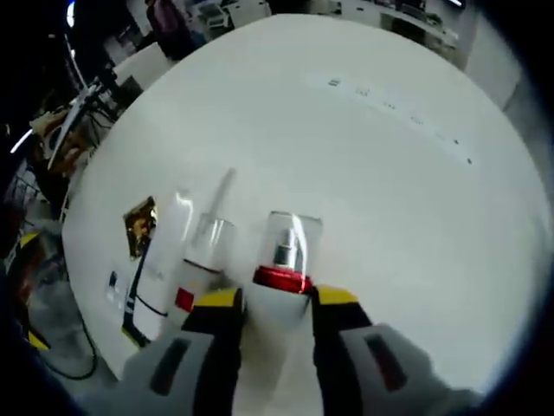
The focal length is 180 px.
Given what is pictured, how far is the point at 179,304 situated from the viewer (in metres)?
0.108

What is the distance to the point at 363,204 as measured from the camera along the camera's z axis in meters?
0.144

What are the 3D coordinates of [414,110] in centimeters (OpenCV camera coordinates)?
(19.4, -13.5, 17.0)

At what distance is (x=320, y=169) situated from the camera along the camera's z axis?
0.527 feet

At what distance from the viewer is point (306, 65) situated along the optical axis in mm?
228

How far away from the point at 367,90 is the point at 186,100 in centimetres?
28.5

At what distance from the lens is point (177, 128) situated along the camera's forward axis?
21.9 cm

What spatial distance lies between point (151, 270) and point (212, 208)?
0.083 meters

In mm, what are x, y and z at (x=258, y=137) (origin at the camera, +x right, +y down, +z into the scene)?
(-18, -75, 185)

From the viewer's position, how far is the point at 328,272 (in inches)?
5.14

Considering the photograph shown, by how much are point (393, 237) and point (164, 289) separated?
19.5 centimetres

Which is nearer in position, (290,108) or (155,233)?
(155,233)

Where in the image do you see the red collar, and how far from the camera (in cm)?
[280,278], 9.9 cm

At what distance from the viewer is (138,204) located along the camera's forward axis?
0.185m

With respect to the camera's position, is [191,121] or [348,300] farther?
[191,121]

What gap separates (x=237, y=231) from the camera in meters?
0.153

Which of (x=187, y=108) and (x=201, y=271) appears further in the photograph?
(x=187, y=108)

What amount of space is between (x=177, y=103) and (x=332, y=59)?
28.7 cm
